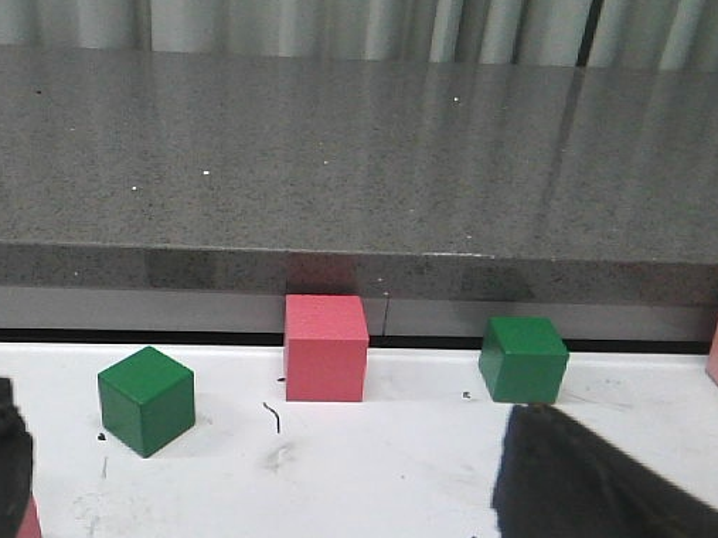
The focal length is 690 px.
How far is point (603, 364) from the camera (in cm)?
58.4
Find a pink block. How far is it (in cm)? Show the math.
Pixel: (327, 339)
Opposite edges: (326, 296), (326, 399)
Apparent size = 399 − 296 = 103 px
True size ≈ 8.0 cm
Depth = focal length × true size / apparent size = 690 × 8.0 / 103 = 53.6 cm
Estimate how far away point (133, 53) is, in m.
1.050
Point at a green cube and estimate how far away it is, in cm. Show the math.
Pixel: (147, 388)
Opposite edges: (105, 428), (189, 370)
Apparent size = √((189 − 105)² + (428 − 370)²) = 102 px
True size ≈ 7.4 cm
Depth = focal length × true size / apparent size = 690 × 7.4 / 102 = 50.1 cm
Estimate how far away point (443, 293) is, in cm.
56.4
